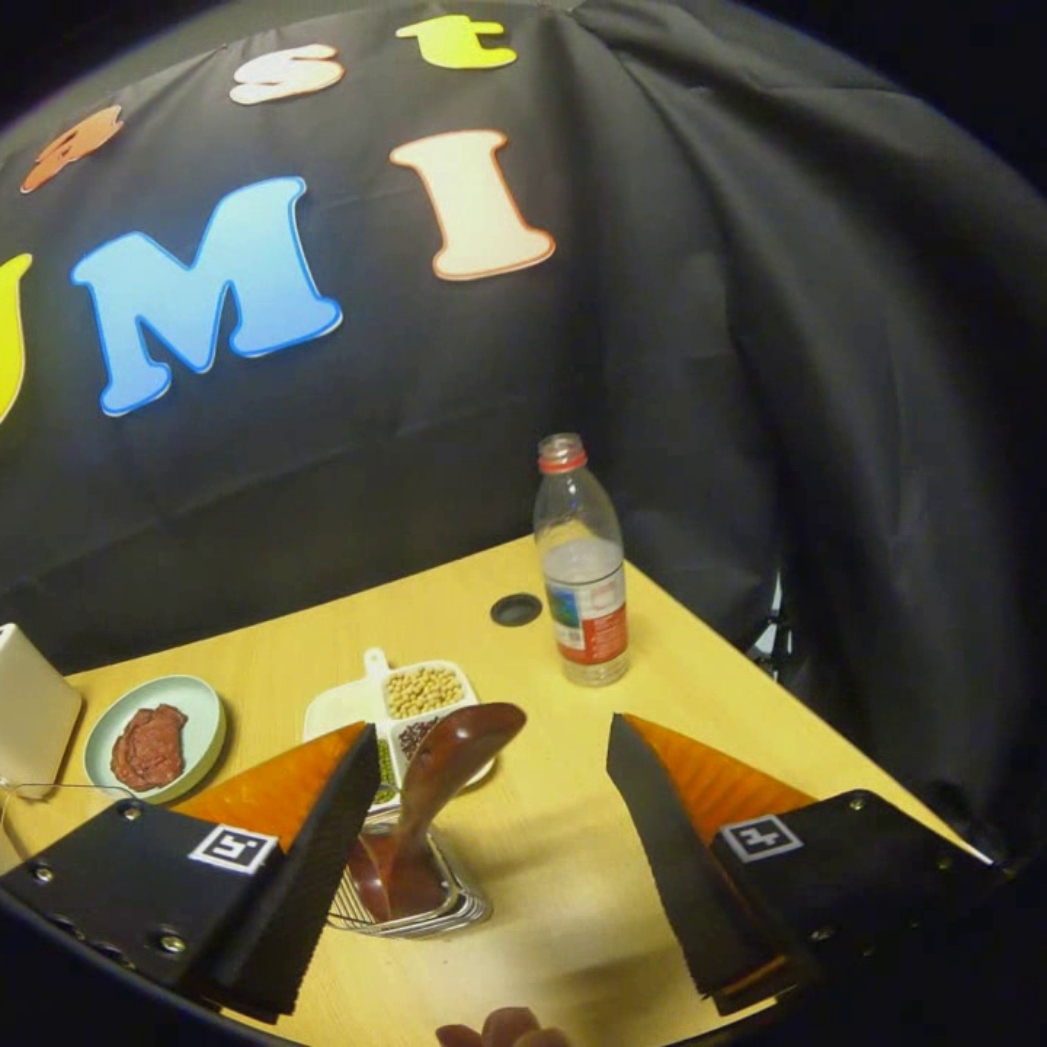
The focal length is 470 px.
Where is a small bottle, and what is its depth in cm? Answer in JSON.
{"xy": [575, 518], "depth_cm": 28.6}
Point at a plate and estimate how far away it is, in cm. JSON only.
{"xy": [181, 692], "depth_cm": 40.4}
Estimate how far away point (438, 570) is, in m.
0.555
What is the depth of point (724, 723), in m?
0.278
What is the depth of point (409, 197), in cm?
44.1
